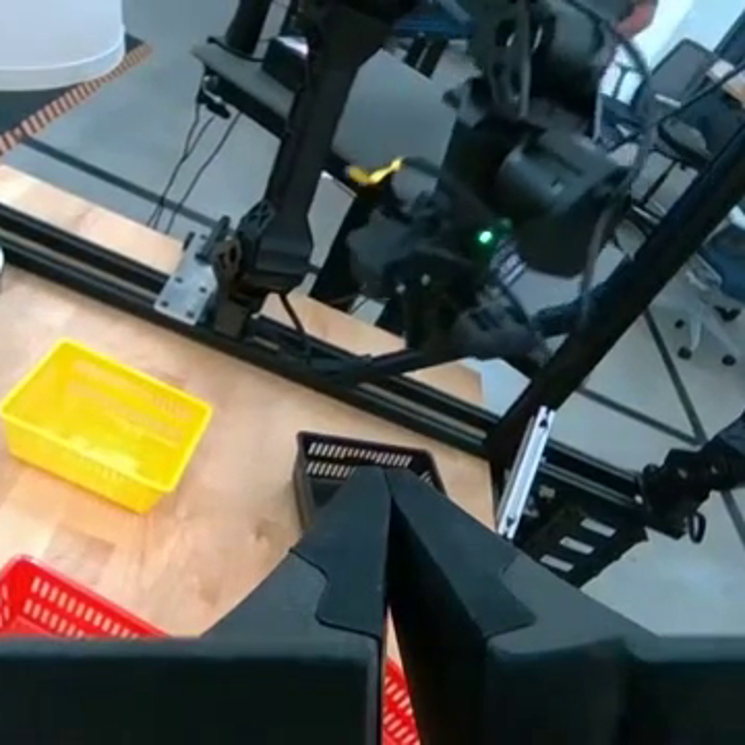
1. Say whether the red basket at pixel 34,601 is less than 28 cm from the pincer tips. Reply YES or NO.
NO
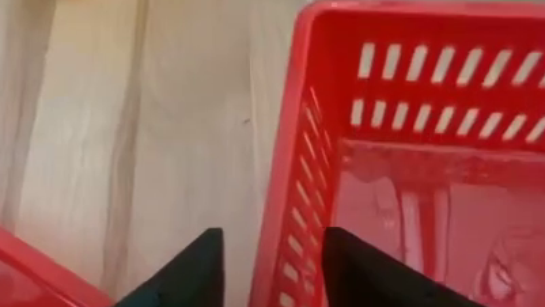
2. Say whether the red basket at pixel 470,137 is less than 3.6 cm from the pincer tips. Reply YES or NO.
NO
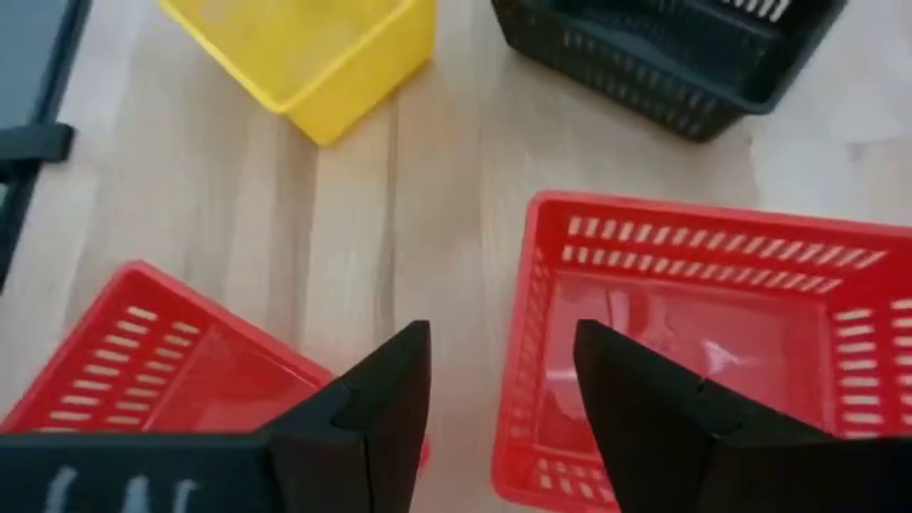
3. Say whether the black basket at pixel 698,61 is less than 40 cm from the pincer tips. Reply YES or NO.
YES
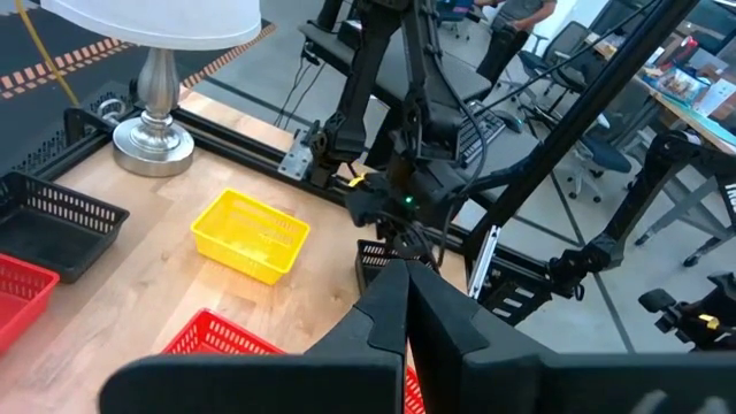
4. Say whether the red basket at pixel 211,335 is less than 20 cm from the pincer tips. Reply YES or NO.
NO
